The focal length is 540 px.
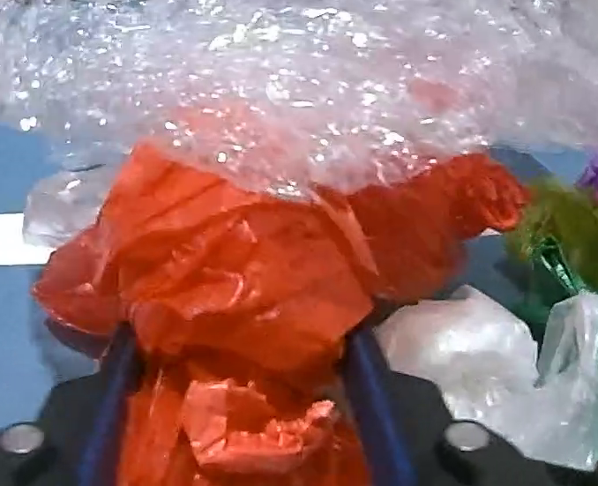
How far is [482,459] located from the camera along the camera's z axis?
0.07 meters

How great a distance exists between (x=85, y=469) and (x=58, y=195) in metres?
0.11

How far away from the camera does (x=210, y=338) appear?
0.331 feet

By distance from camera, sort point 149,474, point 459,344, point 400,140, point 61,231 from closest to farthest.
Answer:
point 149,474 → point 400,140 → point 459,344 → point 61,231

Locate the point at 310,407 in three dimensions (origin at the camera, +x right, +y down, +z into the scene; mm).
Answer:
(3, 34, 108)

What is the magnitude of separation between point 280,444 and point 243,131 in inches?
2.53

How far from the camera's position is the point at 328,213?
113 millimetres

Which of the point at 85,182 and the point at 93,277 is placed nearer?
the point at 93,277

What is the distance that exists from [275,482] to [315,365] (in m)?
0.03

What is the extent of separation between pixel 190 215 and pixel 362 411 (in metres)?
0.05

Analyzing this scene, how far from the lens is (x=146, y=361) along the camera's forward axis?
0.11 m

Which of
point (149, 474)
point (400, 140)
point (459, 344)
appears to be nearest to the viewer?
point (149, 474)

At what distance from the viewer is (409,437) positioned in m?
0.08

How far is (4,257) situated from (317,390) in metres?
0.14

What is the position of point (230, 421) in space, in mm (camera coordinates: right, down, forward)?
(-13, 34, 99)

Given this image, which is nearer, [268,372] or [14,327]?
[268,372]

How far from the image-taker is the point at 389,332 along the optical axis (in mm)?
142

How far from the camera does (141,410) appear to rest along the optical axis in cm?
10.2

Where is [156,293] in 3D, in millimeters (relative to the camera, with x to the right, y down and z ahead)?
(-28, 10, 104)

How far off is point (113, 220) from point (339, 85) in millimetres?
59

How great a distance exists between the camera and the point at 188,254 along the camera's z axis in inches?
4.15

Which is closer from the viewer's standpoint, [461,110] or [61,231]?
[461,110]

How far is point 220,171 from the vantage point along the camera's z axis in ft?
0.37
